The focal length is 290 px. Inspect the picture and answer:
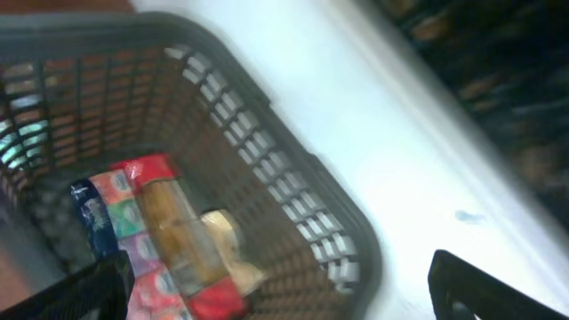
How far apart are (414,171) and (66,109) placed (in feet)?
1.598

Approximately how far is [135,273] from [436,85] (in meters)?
0.496

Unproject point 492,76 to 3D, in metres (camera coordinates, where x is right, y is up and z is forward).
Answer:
(0.290, 0.115, 0.394)

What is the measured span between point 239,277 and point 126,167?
253mm

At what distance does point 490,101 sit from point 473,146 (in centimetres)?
6.7

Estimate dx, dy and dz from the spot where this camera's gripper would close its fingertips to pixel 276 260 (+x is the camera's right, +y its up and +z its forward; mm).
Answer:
(-8, -134, 387)

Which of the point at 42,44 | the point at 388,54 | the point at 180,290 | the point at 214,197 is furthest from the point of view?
the point at 214,197

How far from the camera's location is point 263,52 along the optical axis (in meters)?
0.553

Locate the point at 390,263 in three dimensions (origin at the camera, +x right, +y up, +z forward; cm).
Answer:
(20.1, -19.3, 53.1)

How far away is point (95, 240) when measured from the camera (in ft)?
1.231

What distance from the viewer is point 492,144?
41.6cm

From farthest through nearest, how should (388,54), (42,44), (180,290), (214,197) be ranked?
(214,197), (388,54), (180,290), (42,44)

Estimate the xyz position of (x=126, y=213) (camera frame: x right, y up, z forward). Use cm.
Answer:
(-21.6, -7.6, 39.9)

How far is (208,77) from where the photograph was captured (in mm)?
423

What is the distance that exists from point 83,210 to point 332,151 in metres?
0.395

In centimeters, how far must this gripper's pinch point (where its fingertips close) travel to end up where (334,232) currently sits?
31.3

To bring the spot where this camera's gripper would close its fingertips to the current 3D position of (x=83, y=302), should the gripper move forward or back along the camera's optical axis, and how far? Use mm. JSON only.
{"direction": "back", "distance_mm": 23}

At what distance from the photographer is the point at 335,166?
53.4cm

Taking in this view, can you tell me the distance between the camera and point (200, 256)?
44.0cm

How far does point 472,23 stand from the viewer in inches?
15.28

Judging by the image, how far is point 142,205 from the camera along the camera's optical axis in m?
0.432

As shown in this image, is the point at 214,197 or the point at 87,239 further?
the point at 214,197

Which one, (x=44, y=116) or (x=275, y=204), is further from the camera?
(x=275, y=204)

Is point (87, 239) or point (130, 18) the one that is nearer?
point (130, 18)

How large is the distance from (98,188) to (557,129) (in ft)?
2.048

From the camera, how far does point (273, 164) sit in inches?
16.32

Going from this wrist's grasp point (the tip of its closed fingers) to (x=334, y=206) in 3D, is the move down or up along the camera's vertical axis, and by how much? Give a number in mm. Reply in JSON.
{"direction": "down", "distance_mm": 28}
